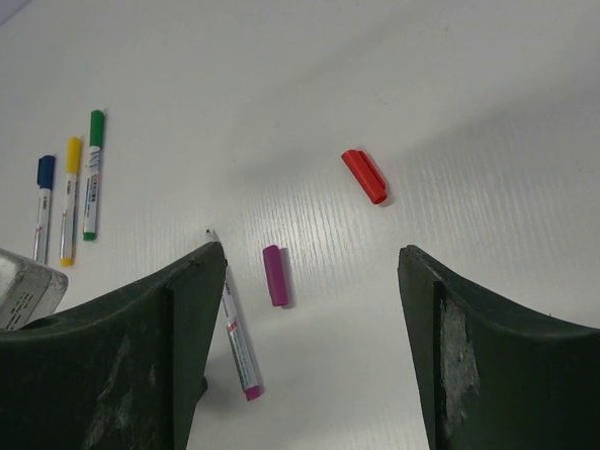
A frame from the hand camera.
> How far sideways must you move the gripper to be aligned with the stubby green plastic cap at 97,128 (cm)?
24.0 centimeters to the left
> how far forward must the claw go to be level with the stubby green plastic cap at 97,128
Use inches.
9.6 inches
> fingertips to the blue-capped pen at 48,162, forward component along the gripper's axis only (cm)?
23.9 centimeters
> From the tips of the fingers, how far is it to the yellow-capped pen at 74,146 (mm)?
400 millimeters
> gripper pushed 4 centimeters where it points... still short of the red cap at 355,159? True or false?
true
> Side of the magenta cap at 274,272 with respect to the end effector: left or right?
left
